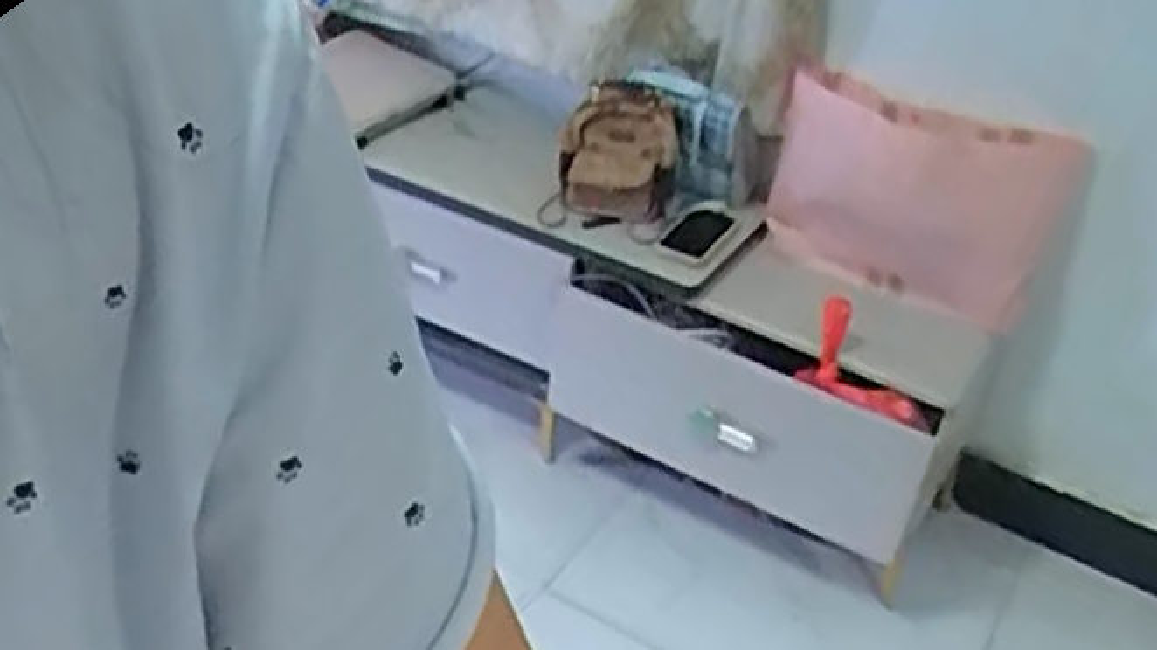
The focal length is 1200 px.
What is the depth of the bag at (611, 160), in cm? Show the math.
Edges: (622, 81), (622, 220)
Physical span ≈ 22.0 cm
Span in pixels = 220 - 81 = 139 px
Depth = focal length · physical span / span in pixels = 1200 · 22.0 / 139 = 189.9 cm
